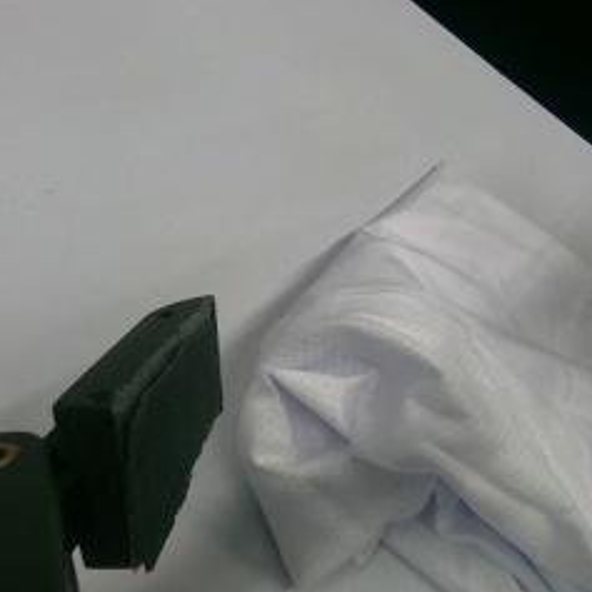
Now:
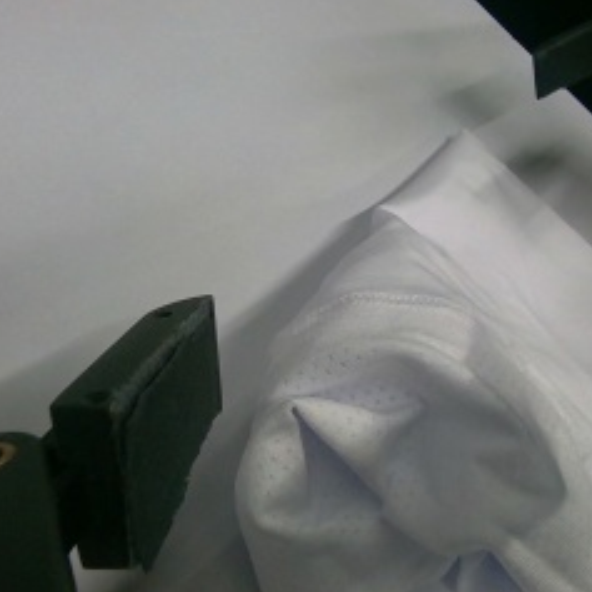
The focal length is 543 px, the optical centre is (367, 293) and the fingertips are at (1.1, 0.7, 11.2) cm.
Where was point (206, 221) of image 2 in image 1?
[215, 249]
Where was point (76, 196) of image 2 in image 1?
[117, 236]
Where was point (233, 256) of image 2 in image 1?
[238, 275]
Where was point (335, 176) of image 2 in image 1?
[329, 204]
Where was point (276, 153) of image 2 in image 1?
[276, 190]
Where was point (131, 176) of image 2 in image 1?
[158, 218]
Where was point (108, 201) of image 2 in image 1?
[141, 238]
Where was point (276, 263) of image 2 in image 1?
[273, 280]
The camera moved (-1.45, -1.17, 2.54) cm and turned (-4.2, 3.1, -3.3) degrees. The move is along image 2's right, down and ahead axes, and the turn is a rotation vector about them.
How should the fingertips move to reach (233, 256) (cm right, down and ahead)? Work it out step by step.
Same point in image 1: (238, 275)
Lens distortion: small
Corrected for the turn = (238, 275) rotated by (4.2, -3.1, 3.3) degrees = (208, 226)
Parallax in y = 226 - 256 = -30 px
Pixels from centre = 226 - 293 = -67 px
Depth = (focal length * move down - pixels from centre * move ahead) / parallax = (543 * (-1.17) - (-67) * 2.54) / (-30) = (-635.31 - (-170.18)) / (-30) = -465.13 / (-30) = 15.5 cm
Right of the camera = (x - centre x) * depth / focal length = (233 - 367) * 15.5 / 543 = -3.8 cm
Down from the camera = (y - centre y) * depth / focal length = (256 - 293) * 15.5 / 543 = -1.1 cm
From the fingertips = (right, down, depth) - fingertips = (-3.8, -1.1, 15.5) - (1.1, 0.7, 11.2) = (-4.9, -1.8, 4.3) cm
Between the fingers? no
